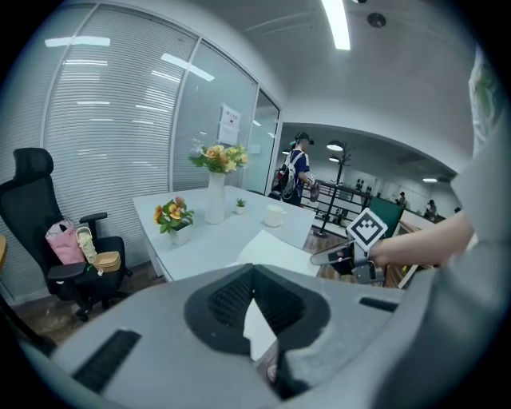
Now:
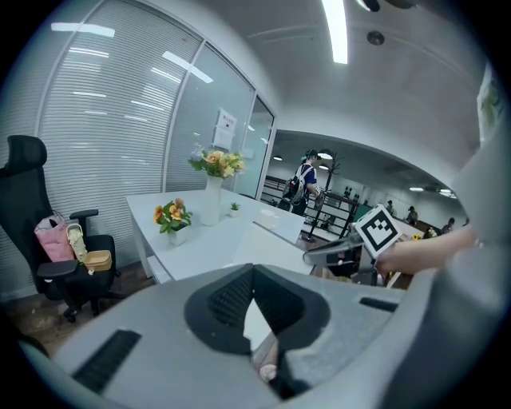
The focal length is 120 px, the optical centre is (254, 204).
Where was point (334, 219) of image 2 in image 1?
[347, 213]
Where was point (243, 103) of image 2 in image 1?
[246, 98]
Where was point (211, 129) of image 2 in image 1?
[216, 126]
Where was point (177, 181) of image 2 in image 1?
[184, 180]
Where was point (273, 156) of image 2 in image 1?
[281, 151]
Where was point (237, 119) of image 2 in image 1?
[241, 114]
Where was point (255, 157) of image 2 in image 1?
[263, 152]
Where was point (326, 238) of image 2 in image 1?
[338, 233]
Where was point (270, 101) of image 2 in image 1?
[274, 93]
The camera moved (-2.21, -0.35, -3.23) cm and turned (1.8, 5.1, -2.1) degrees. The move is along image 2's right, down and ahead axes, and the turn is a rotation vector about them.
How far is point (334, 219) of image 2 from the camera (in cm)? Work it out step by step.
Match in image 1: (347, 213)
Lens distortion: too large to triangulate
Estimated depth ~ 295.9 cm
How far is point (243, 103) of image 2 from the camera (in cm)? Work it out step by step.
Match in image 1: (246, 98)
Lens distortion: too large to triangulate
Estimated depth ~ 142.5 cm
